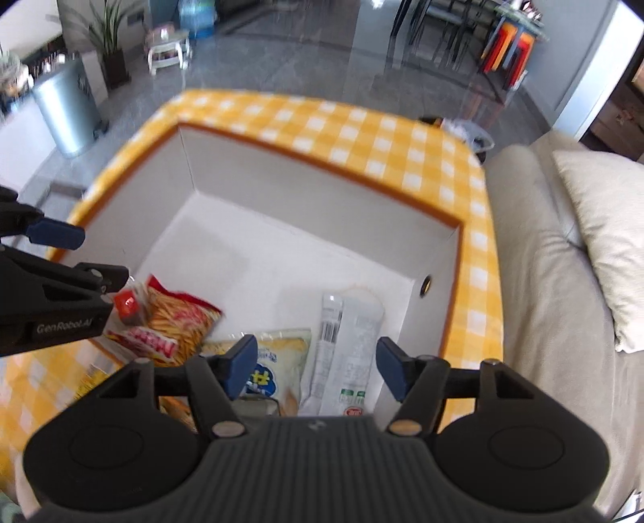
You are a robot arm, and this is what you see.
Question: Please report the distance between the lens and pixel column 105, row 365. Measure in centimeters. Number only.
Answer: 23.2

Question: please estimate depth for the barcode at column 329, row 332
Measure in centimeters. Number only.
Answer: 28.5

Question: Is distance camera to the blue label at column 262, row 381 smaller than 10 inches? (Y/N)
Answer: Y.

